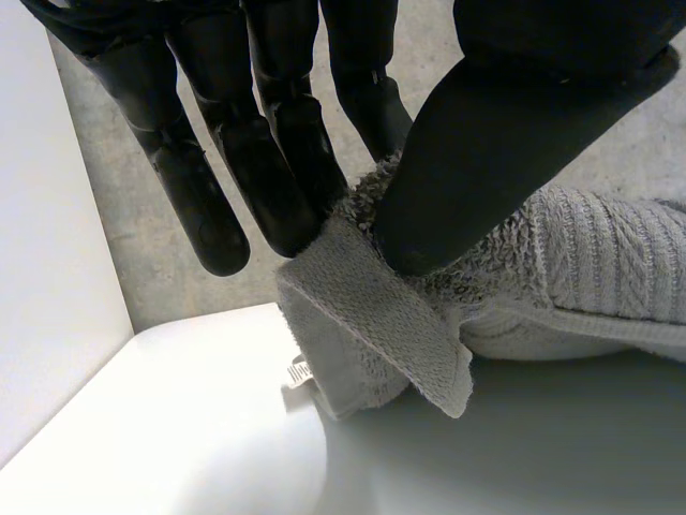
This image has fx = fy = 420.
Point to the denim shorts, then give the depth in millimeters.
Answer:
I can't spot any denim shorts.
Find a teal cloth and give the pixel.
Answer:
I can't answer that: there isn't a teal cloth in the photo.
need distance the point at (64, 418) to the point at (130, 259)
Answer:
268 mm
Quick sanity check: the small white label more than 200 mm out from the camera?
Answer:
yes
